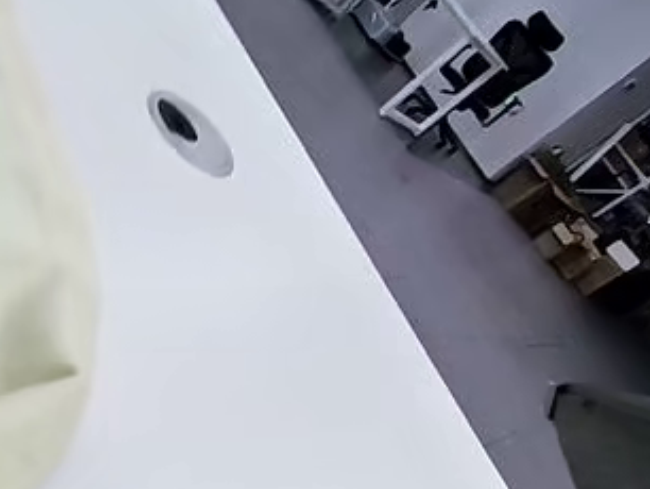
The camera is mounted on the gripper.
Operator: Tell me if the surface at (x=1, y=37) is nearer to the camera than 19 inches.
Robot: yes
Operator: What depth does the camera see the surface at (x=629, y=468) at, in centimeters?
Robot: Around 8.1 centimeters.
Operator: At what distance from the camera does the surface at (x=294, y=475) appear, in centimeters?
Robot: Somewhere near 24.9 centimeters.
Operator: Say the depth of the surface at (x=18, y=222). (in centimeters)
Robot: The depth is 22.2 centimeters.
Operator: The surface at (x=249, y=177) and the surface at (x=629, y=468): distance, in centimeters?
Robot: Best guess: 33.0 centimeters.
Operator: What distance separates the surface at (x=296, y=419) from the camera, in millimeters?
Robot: About 275 millimeters from the camera.
